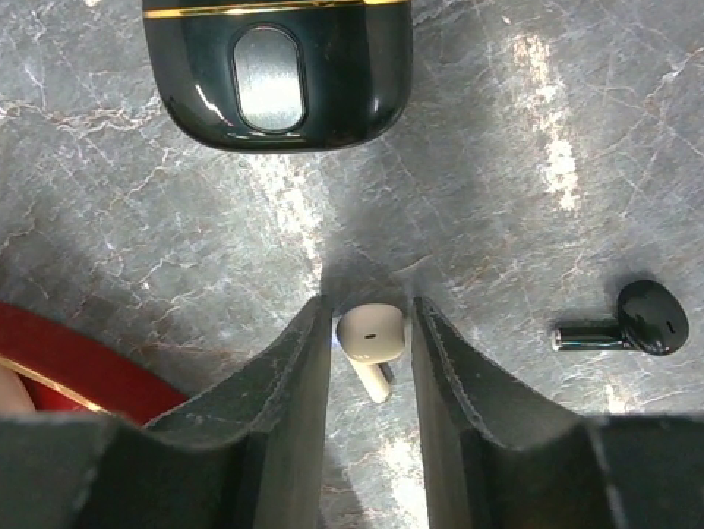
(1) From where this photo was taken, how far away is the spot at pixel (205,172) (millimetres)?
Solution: approximately 143 millimetres
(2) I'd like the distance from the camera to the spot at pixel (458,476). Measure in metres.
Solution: approximately 0.07 metres
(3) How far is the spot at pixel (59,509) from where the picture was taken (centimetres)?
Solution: approximately 3 centimetres
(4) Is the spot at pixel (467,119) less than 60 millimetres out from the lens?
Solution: no
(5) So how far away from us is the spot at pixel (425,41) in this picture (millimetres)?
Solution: approximately 122 millimetres
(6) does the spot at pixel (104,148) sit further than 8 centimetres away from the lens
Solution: yes
